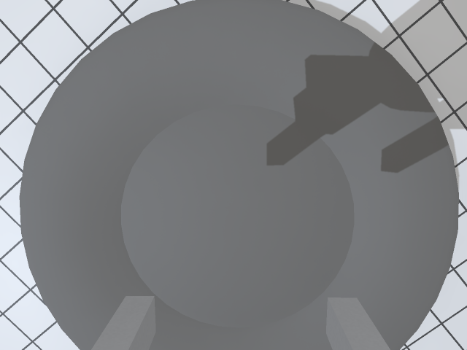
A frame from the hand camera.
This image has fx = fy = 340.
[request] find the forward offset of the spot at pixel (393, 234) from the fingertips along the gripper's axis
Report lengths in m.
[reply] Roughly 0.085 metres ahead of the tips.
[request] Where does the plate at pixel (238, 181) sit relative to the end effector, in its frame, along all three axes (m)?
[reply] That's 0.001 metres left, 0.022 metres up and 0.091 metres forward.
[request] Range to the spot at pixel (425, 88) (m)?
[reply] Roughly 0.178 metres.
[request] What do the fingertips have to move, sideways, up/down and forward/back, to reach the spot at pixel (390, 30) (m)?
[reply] Looks like 0.075 metres right, 0.100 metres up and 0.092 metres forward.
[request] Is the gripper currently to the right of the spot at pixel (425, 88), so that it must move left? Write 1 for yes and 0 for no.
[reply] 0
